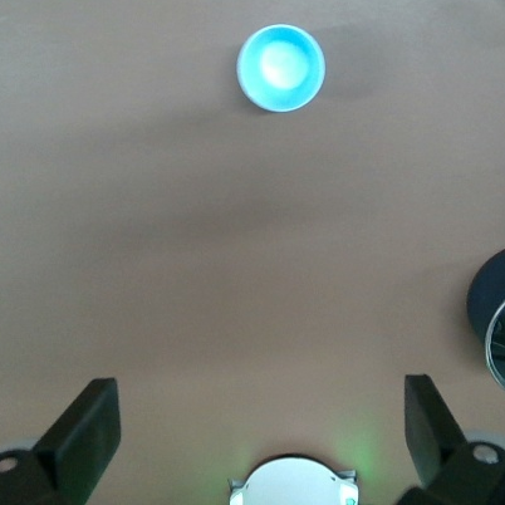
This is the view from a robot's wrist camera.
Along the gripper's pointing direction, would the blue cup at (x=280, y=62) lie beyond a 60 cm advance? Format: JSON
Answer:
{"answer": false}
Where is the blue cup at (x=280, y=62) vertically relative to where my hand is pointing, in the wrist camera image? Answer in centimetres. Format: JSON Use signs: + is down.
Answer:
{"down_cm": -16.6}
